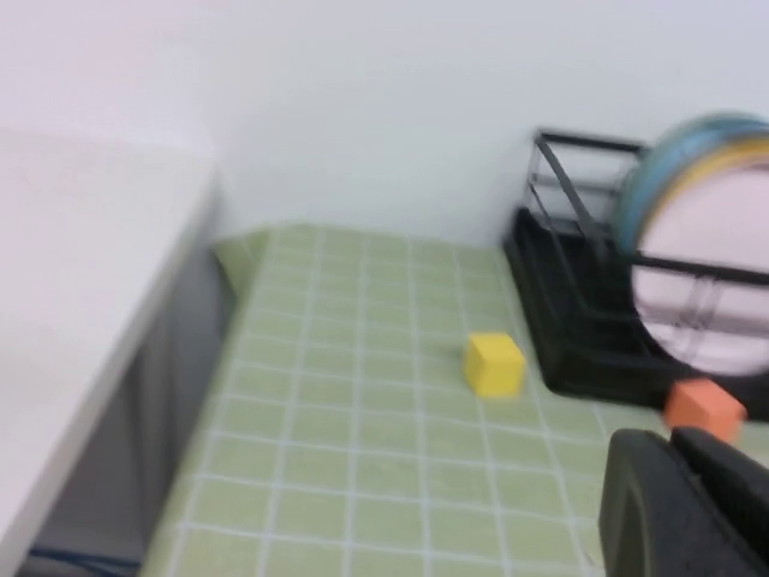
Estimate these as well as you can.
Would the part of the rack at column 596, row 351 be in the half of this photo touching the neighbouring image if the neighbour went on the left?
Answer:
no
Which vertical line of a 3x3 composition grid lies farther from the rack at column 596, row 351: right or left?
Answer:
left
